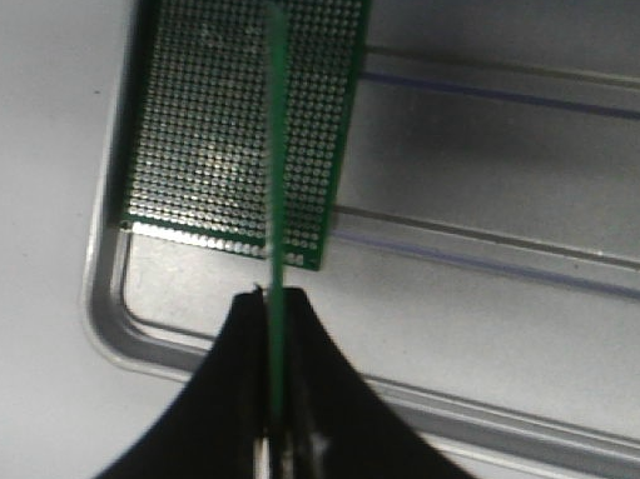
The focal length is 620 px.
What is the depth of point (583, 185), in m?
0.160
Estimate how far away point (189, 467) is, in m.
0.064
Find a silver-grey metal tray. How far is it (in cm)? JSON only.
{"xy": [490, 279], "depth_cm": 16.6}
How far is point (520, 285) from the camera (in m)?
0.164
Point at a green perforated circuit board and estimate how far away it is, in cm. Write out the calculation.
Position in the image: (197, 171)
Edges: (140, 95), (347, 124)
Apparent span = sqrt((347 - 140)**2 + (124 - 95)**2) = 209 px
Real span ~ 6.1 cm
Depth = focal length * real span / apparent span = 620 * 6.1 / 209 = 18.1 cm
